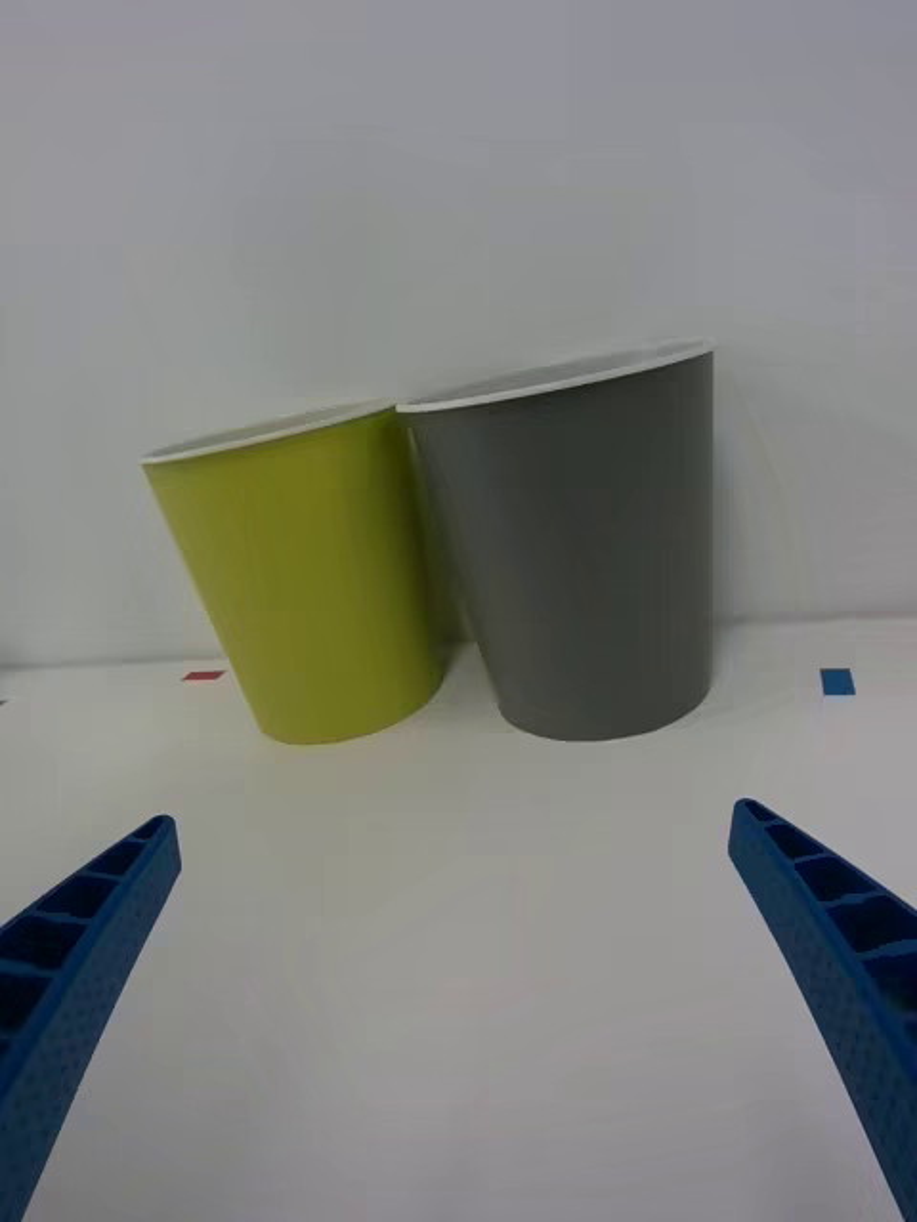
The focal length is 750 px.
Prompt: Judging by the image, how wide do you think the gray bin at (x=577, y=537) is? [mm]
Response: 161 millimetres

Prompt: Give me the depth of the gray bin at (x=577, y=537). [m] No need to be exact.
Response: 0.43 metres

